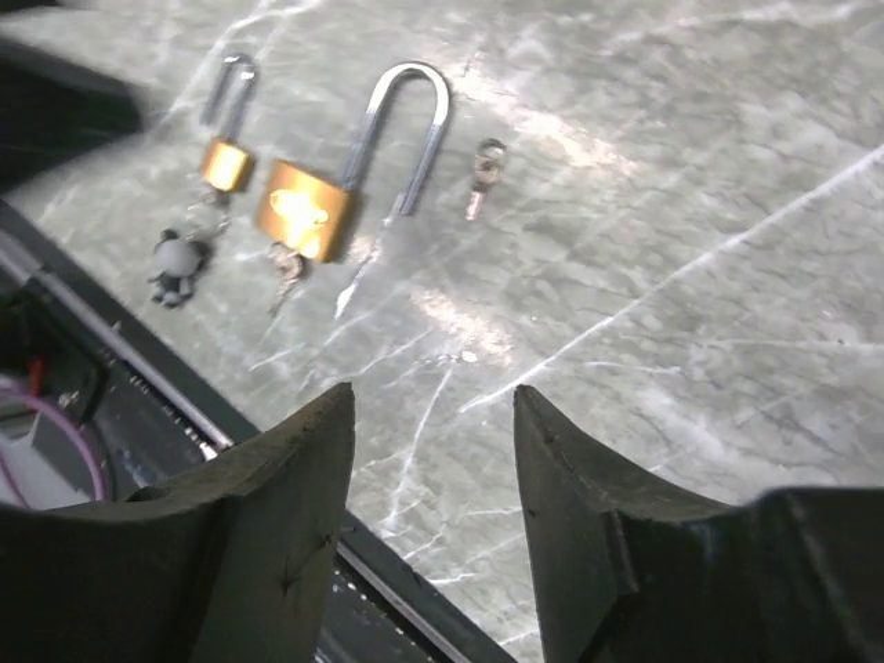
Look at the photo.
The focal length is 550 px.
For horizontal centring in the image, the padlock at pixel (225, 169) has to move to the right.
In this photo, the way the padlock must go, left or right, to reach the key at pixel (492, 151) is right.
